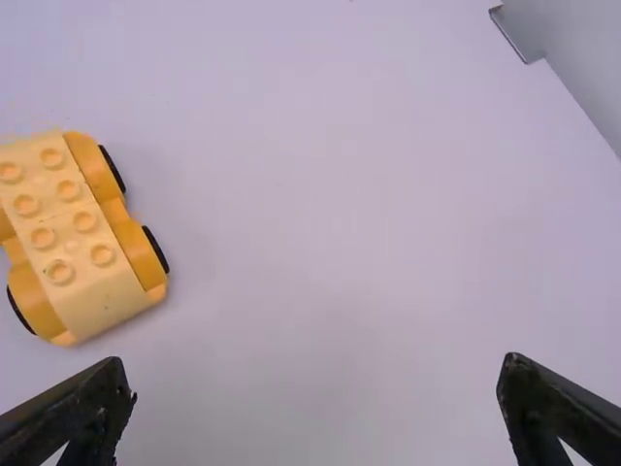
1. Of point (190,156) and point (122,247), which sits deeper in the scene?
Point (190,156)
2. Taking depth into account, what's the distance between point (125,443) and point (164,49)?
Approx. 22.3 centimetres
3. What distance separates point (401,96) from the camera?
Approx. 28.9 centimetres
